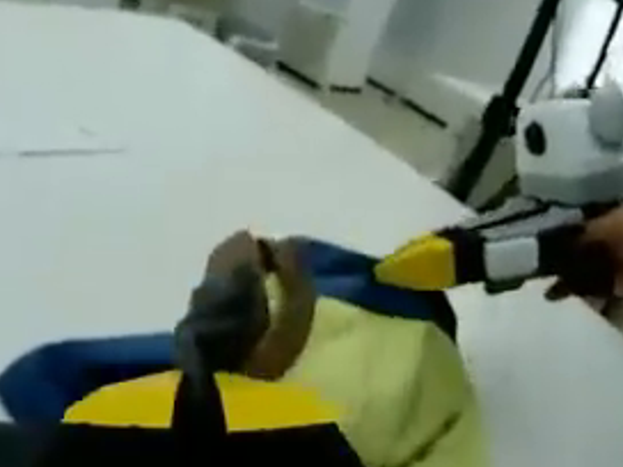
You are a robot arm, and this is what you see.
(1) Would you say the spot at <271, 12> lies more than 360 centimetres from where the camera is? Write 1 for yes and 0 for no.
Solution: 0
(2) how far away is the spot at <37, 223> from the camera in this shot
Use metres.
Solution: Around 0.31 metres
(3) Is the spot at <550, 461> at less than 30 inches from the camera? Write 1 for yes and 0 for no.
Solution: 1
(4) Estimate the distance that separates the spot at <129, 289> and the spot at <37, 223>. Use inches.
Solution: Around 3 inches
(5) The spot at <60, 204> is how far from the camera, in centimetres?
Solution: Around 33 centimetres
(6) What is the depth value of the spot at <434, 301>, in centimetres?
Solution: Around 30 centimetres
